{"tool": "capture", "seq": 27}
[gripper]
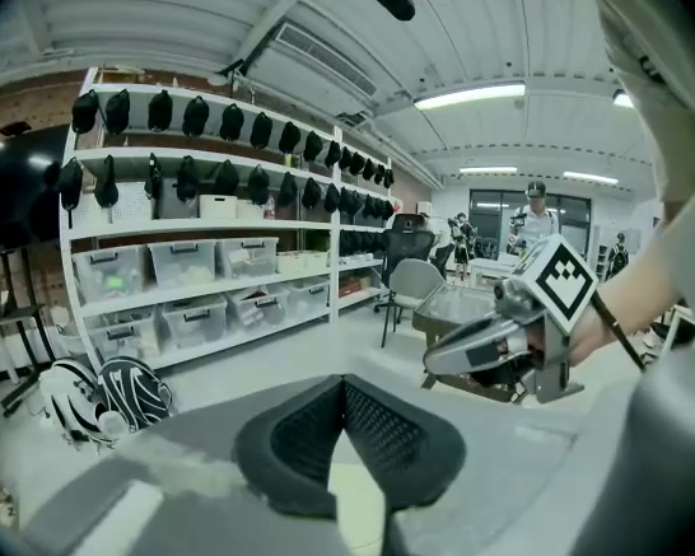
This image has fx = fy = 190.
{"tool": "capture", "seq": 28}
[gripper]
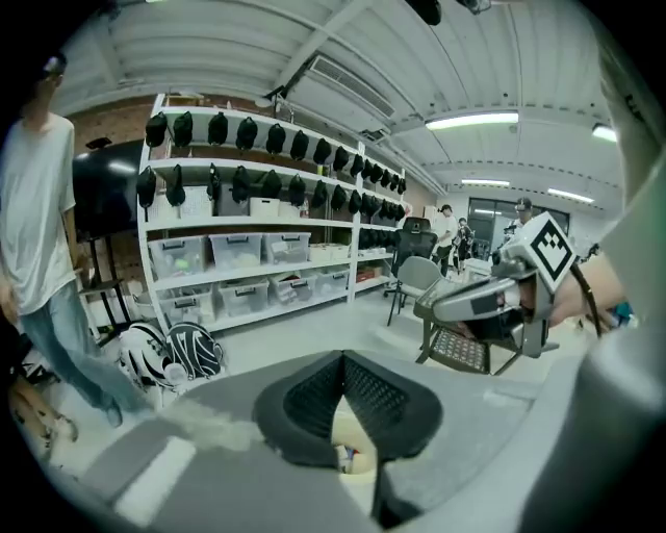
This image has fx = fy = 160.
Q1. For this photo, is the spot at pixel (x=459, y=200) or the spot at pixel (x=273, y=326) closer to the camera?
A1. The spot at pixel (x=273, y=326)

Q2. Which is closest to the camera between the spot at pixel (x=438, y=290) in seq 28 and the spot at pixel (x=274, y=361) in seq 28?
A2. The spot at pixel (x=438, y=290) in seq 28

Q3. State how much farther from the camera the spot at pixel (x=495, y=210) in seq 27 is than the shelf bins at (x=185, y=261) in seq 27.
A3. 330.4 centimeters

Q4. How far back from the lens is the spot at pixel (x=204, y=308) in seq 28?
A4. 104.7 centimeters

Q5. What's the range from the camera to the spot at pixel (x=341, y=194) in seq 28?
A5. 149.9 centimeters

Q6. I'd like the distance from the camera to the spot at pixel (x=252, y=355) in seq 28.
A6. 109.3 centimeters

